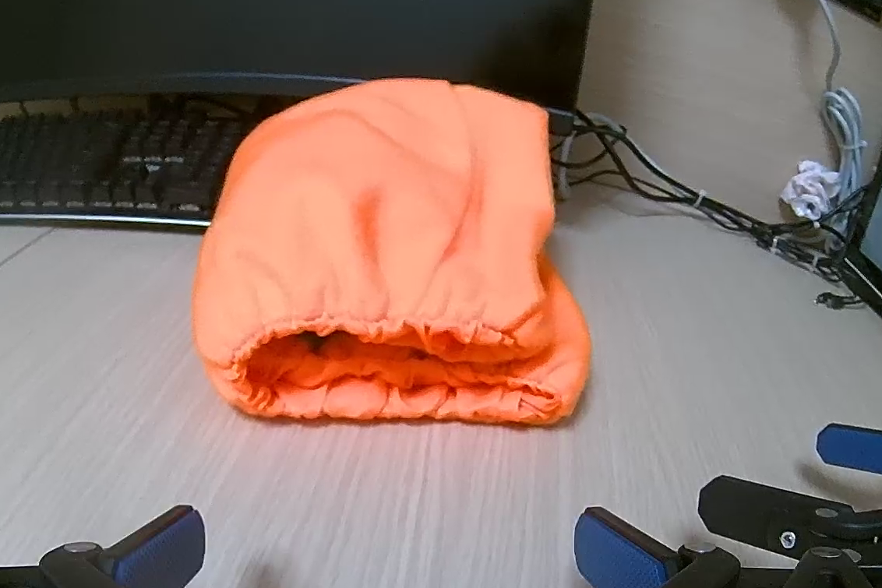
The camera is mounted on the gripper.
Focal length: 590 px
Is the orange cloth at (375,272) less than 8.2 cm wide from edge to edge? Return a boolean.
false
which direction does the keyboard at (84,167) need to be dragged to reach the orange cloth at (375,272), right or left?
right
The keyboard at (84,167) is staying where it is; to get the orange cloth at (375,272) there, must it go farther from the camera or closer to it?
farther
